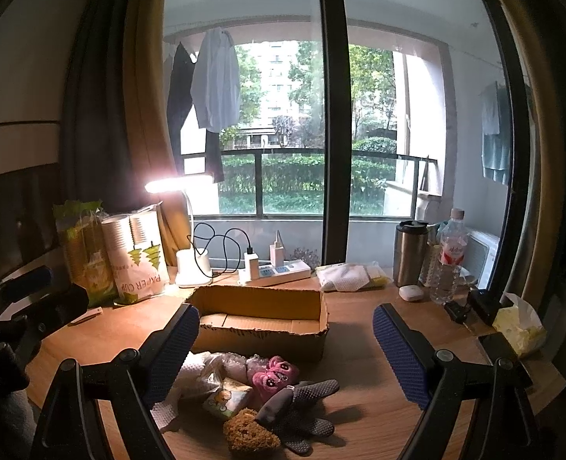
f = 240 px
The point at (203, 267) is how far from the camera?
[A] 267.5 centimeters [B] 165.8 centimeters [C] 63.6 centimeters [D] 102.7 centimeters
C

What's the camera's distance to the power strip at (275, 272)?
[A] 38.7 centimeters [B] 23.4 centimeters [C] 63.9 centimeters
C

Order the pink plush toy at (275, 375) and the brown sponge at (250, 432) by distance to the camera: which is closest?
[A] the pink plush toy [B] the brown sponge
B

What's the camera depth reading for the steel mug at (408, 252)?
[A] 54.3 centimeters [B] 21.9 centimeters [C] 34.5 centimeters [D] 13.9 centimeters
A

which is nearer, the empty cardboard box at (258, 319) or the white cloth at (189, 377)
[A] the empty cardboard box [B] the white cloth
B

Next: the point at (171, 280) or the grey dotted glove at (300, 416), which is closer to the camera?
[A] the point at (171, 280) [B] the grey dotted glove at (300, 416)
B

If I'm looking through this camera, how far away is the small tissue pack at (226, 401)?
[A] 25.6 centimeters [B] 48.1 centimeters
A

